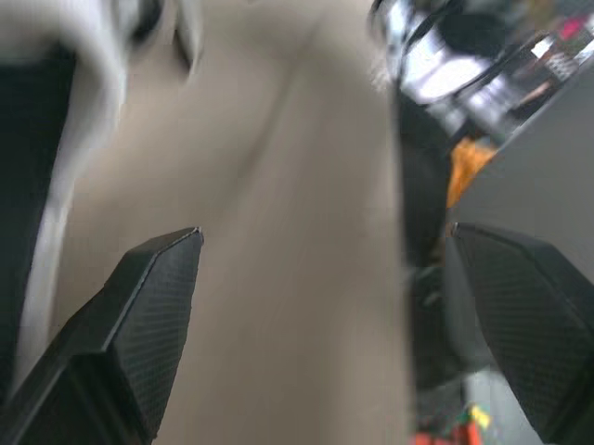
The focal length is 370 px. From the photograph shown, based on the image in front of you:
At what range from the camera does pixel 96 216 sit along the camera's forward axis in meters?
0.12

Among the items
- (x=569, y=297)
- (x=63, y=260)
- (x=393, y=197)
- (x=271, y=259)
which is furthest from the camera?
(x=393, y=197)

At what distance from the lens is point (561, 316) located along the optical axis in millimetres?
62

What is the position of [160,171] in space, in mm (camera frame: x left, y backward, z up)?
(57, -150, 21)

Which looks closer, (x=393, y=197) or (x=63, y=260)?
(x=63, y=260)

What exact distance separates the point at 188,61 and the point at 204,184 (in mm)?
81

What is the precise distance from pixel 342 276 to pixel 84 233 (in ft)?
0.35

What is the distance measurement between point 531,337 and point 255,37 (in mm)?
239

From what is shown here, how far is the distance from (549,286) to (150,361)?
0.07 meters

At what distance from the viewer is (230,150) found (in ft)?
0.59

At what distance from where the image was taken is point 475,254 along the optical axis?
0.302 feet

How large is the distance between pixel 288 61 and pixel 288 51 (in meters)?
0.01

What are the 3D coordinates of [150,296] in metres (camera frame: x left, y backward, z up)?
(0.027, -0.068, -0.014)

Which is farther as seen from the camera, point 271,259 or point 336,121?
point 336,121

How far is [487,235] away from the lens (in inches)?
3.42

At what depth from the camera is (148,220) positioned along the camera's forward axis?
135mm

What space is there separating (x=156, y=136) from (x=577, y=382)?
159 millimetres

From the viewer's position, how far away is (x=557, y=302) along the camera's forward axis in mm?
63

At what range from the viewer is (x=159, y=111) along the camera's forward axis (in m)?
0.17

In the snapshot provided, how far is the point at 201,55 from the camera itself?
0.20 metres

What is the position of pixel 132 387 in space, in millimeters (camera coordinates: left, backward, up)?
(28, -60, -28)

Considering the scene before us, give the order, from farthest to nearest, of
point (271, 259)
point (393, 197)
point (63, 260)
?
1. point (393, 197)
2. point (271, 259)
3. point (63, 260)

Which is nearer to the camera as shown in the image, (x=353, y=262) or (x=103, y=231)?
(x=103, y=231)
